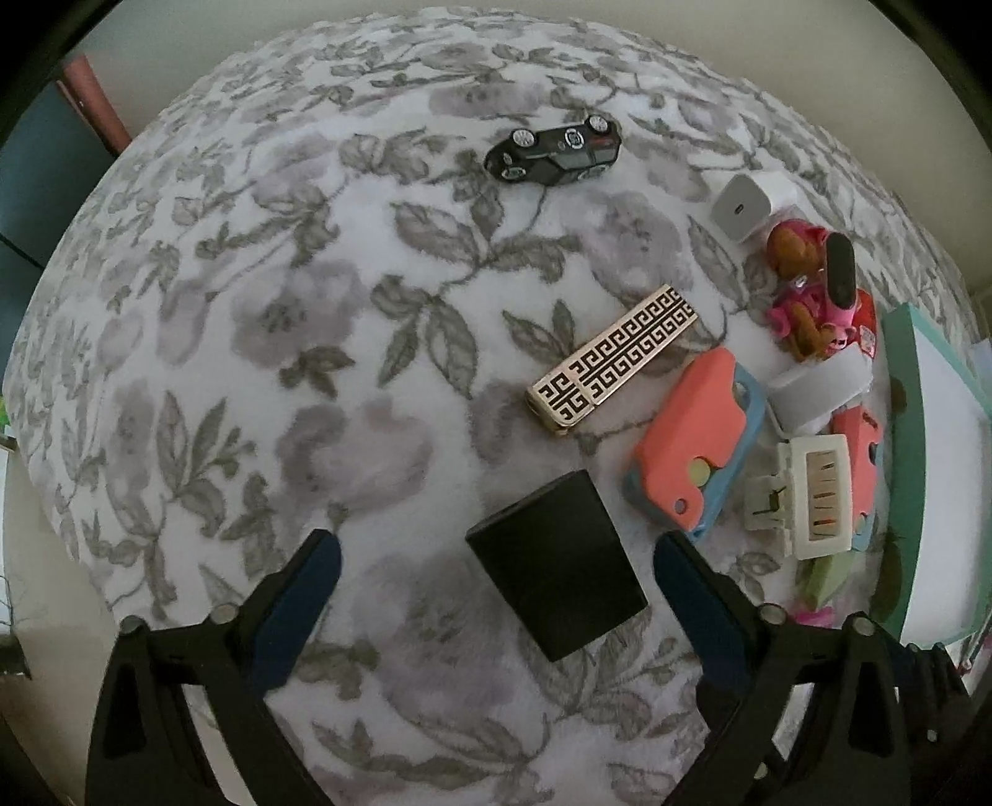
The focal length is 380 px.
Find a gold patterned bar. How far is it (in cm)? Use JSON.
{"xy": [607, 359], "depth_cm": 13.3}
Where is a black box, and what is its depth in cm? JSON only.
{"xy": [552, 555], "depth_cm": 10.7}
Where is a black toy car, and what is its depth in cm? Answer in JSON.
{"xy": [573, 152], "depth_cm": 14.6}
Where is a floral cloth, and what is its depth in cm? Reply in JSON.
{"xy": [294, 317], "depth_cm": 15.3}
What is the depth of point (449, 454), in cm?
14.1
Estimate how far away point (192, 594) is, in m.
0.13
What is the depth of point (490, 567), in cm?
10.7
